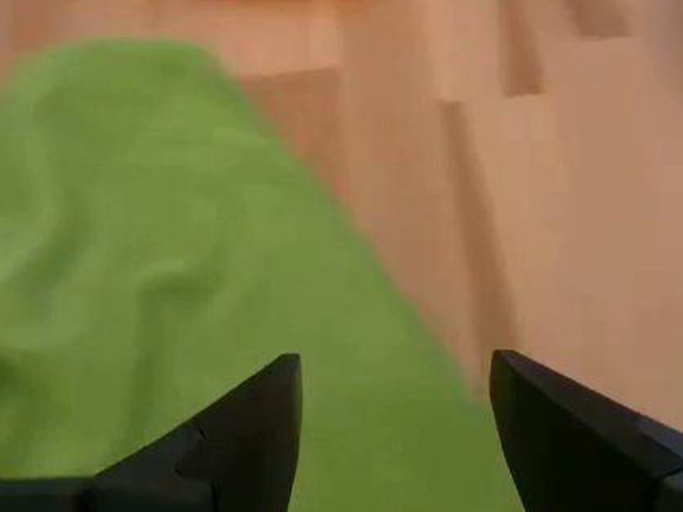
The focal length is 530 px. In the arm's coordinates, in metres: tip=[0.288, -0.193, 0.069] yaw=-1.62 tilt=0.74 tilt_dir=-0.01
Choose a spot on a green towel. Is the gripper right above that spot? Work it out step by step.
Green towel: at (89, 245)
Spot straight below the gripper: (383, 425)
Gap right in the image ≈ -0.121 m
Gap up in the image ≈ 0.074 m
Image right, in the arm's axes = (cos(yaw), sin(yaw)) = (cos(-1.62), sin(-1.62)) = (-0.049, -0.999)
Image up, in the arm's axes = (-sin(yaw), cos(yaw)) = (0.999, -0.049)
Move = gap right × image right + gap up × image up = -0.121 × (-0.049, -0.999) + 0.074 × (0.999, -0.049) = (0.080, 0.117) m
Goal = tip + move = (0.288, -0.193) + (0.080, 0.117) = (0.368, -0.076) m
Distance to move = √(0.080² + 0.117²) = 0.142 m
Lined up (within 0.02 m)? 0.142 ≥ 0.02, so no
